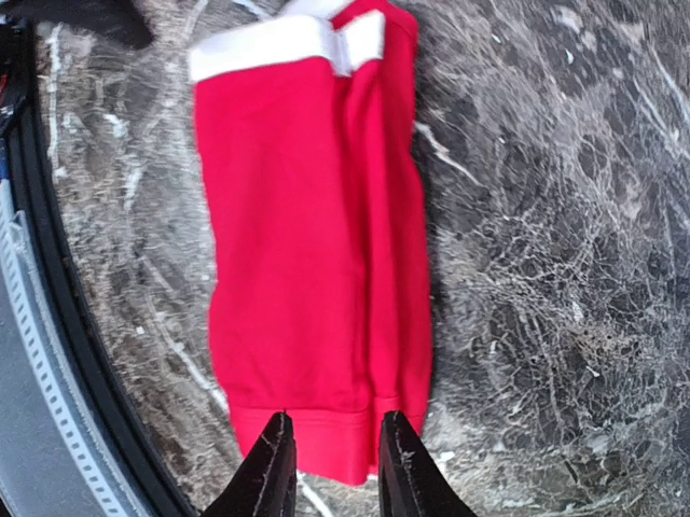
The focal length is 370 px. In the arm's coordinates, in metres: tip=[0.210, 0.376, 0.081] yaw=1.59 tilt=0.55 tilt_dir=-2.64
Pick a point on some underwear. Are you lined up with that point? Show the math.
Underwear: pixel (302, 259)
Spot straight below the gripper: (367, 396)
Offset right in the image ≈ -0.023 m
Offset up in the image ≈ 0.053 m
Image right, in the arm's axes = (cos(yaw), sin(yaw)) = (cos(1.59), sin(1.59)) = (-0.019, 1.000)
Image up, in the arm's axes = (-sin(yaw), cos(yaw)) = (-1.000, -0.019)
Move = offset right * image right + offset up * image up = -0.023 * (-0.019, 1.000) + 0.053 * (-1.000, -0.019) = (-0.053, -0.024) m
New position = tip + move = (0.210, 0.376) + (-0.053, -0.024) = (0.157, 0.352) m
Length of the move = sqrt((-0.053)^2 + (-0.024)^2) = 0.058 m
Lined up (within 0.02 m)? 0.058 >= 0.02, so no
